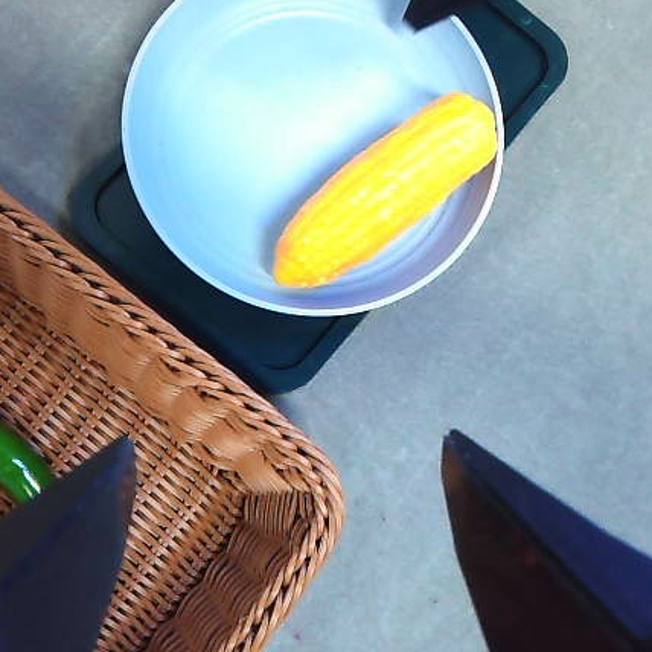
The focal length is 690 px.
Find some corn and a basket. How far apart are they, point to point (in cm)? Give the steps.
Corn: at (410, 171), depth ≈ 34.7 cm
Basket: at (41, 338), depth ≈ 35.9 cm
Difference in the image plane ≈ 20.7 cm
Depth difference = 35.9 - 34.7 = 1.2 cm
Straight-line distance = sqrt(difference in the image plane^2 + depth difference^2) = sqrt(20.7^2 + 1.2^2) = 20.7 cm
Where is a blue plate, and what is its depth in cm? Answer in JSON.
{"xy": [285, 61], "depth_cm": 40.4}
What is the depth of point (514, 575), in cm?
9.1
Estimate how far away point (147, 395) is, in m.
0.34
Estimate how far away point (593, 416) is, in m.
0.38
